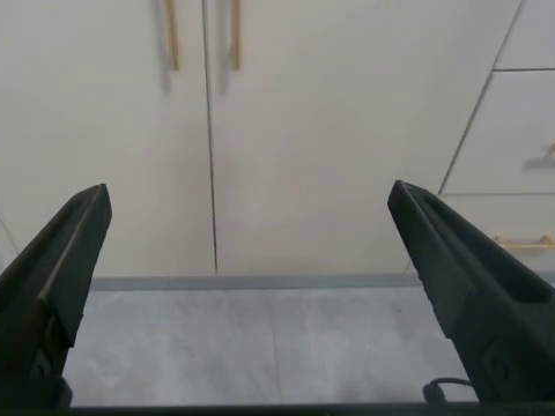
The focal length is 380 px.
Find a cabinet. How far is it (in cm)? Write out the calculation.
Pixel: (318, 139)
Edge pixels: (213, 136), (460, 136)
Size in pixels = 460 - 213 = 247 px
Real size: about 39.5 cm
Distance from the camera = focal length * real size / size in pixels = 380 * 39.5 / 247 = 60.8 cm
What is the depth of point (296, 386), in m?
0.730
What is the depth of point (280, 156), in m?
0.619
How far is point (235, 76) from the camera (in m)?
0.533
